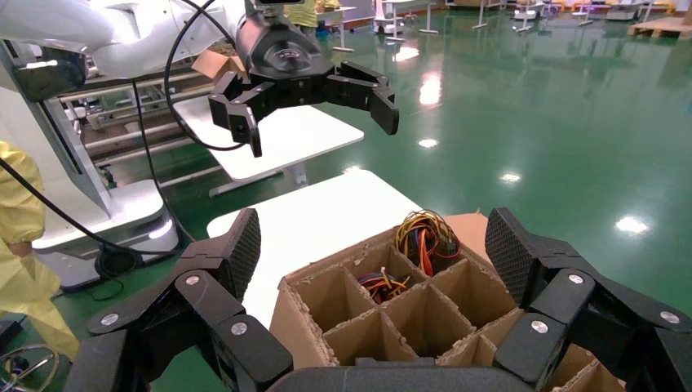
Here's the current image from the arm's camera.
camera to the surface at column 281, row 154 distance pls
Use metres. Approximately 1.414 m.
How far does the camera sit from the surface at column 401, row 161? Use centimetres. 261.5 cm.
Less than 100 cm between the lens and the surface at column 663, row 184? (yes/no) No.
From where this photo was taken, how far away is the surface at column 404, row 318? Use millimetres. It's roughly 489 mm from the lens.
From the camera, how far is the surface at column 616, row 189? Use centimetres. Roughly 217.6 cm from the viewpoint.
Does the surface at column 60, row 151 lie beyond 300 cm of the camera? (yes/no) No.
